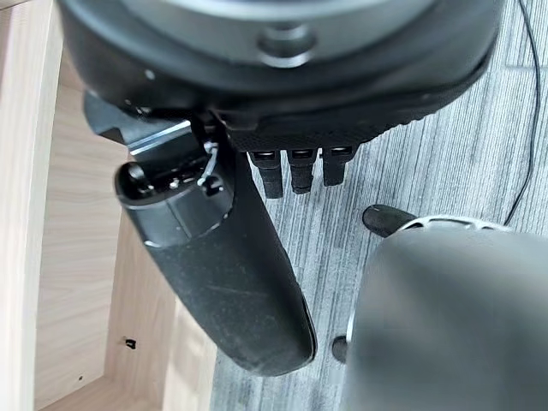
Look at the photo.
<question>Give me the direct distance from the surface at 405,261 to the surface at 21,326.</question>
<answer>42.0 cm or so.</answer>
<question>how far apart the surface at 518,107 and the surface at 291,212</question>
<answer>~48.1 cm</answer>
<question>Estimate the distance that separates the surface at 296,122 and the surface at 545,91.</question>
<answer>About 64.7 cm apart.</answer>
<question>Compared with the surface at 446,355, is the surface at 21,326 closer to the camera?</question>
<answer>No</answer>
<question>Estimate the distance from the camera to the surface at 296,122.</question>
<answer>Somewhere near 6.3 cm.</answer>
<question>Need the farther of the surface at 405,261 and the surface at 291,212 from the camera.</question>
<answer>It would be the surface at 291,212.</answer>
